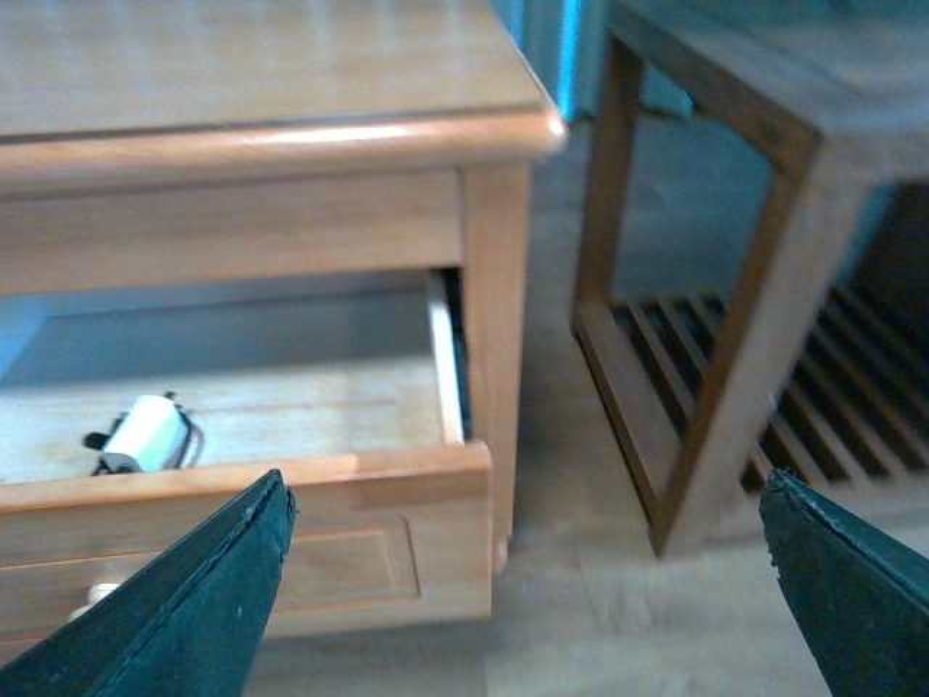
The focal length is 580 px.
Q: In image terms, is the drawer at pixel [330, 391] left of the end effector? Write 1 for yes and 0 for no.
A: 1
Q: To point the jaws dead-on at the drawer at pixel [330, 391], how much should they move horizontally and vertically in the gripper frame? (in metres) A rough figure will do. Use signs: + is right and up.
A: -0.11, -0.16
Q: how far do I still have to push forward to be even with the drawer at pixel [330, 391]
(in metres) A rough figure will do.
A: 0.28
